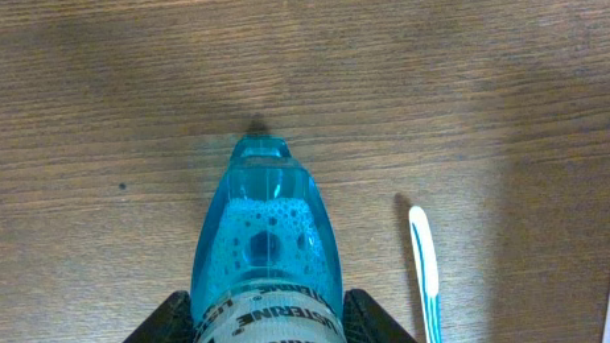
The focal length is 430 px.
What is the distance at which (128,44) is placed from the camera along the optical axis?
22.0 cm

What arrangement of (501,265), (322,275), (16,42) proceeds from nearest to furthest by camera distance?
1. (322,275)
2. (16,42)
3. (501,265)

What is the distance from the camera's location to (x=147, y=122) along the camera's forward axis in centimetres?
22.6

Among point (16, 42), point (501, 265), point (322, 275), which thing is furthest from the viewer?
point (501, 265)

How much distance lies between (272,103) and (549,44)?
0.487 ft

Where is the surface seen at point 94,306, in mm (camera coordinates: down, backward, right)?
(78, -239, -121)

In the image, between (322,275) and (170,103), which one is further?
(170,103)

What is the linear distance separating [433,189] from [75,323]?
0.713ft

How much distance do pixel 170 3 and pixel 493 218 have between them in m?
0.209

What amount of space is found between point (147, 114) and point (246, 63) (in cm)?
6.0

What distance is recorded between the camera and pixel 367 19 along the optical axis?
8.82 inches

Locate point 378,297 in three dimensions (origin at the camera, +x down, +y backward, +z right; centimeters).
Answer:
(7.1, -24.7, 4.1)

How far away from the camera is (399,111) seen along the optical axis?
0.232 m

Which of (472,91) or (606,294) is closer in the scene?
(472,91)

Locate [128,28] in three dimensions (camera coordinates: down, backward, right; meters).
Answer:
(-0.076, -0.219, -0.094)

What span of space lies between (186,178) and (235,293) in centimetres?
15.5

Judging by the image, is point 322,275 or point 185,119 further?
point 185,119

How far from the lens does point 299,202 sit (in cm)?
11.2

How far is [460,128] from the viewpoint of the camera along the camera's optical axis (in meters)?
0.235

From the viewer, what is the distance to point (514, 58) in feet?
0.758

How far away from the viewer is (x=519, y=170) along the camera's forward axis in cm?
24.0

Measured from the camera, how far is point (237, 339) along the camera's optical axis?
2.84 inches

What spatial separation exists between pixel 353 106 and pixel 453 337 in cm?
14.4
